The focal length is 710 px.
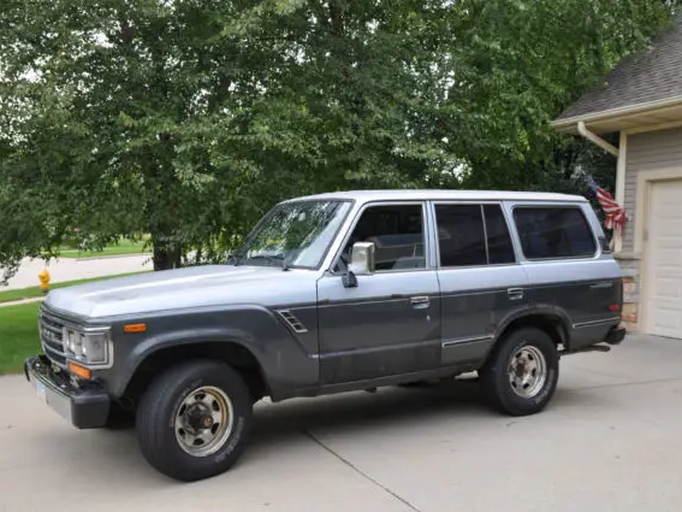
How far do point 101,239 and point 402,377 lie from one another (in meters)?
6.05

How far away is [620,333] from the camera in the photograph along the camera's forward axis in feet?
22.1

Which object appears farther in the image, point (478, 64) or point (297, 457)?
point (478, 64)

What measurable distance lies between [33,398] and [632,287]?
841cm

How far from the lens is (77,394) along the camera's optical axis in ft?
14.6

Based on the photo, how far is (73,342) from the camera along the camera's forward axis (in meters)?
4.64

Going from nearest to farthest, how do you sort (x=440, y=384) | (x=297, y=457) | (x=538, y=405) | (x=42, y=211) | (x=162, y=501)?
(x=162, y=501), (x=297, y=457), (x=538, y=405), (x=440, y=384), (x=42, y=211)

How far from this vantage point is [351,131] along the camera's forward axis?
1051 cm

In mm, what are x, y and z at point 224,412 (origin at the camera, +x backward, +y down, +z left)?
(-4824, 1066, 795)

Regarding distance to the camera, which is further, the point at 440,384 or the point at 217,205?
the point at 217,205

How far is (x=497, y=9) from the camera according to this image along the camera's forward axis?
1152 centimetres

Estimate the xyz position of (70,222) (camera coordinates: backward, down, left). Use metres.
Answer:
(-10.09, -0.48, 3.84)

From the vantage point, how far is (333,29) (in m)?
11.6

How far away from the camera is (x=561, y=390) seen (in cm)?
717

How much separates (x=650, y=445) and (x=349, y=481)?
7.90ft

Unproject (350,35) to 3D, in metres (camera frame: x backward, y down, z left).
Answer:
(-11.38, -3.55, -0.16)

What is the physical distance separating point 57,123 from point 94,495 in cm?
617

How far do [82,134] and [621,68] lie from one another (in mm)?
8665

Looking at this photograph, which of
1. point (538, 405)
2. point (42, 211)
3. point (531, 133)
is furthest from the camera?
point (531, 133)

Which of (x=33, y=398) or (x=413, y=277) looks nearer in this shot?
(x=413, y=277)

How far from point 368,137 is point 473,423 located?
5.82 m

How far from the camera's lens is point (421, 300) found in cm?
554

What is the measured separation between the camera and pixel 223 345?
4890mm
